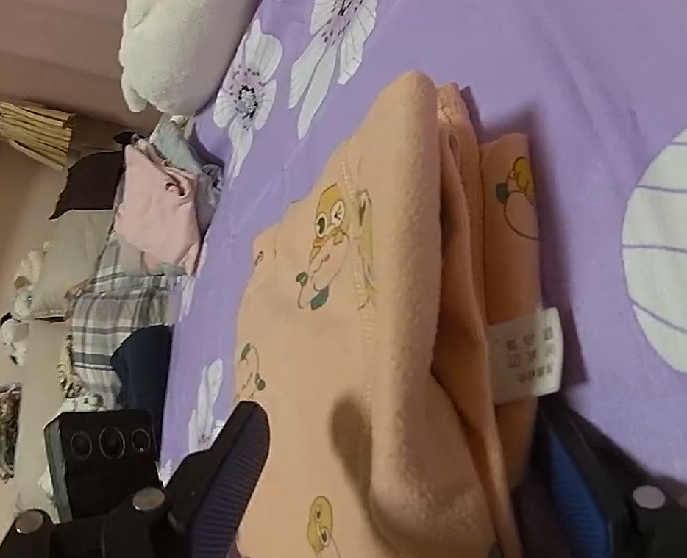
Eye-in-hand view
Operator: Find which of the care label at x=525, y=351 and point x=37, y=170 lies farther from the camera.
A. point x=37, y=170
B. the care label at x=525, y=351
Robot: A. point x=37, y=170
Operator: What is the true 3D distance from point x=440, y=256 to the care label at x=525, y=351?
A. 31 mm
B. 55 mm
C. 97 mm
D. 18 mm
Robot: A. 31 mm
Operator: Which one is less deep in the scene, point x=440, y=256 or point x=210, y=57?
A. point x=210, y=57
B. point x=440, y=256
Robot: B. point x=440, y=256
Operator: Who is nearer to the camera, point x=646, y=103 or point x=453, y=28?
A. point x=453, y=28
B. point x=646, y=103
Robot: B. point x=646, y=103
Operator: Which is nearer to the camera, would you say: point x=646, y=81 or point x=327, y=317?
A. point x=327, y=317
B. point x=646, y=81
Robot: B. point x=646, y=81
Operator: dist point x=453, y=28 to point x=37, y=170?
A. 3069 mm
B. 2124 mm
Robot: B. 2124 mm
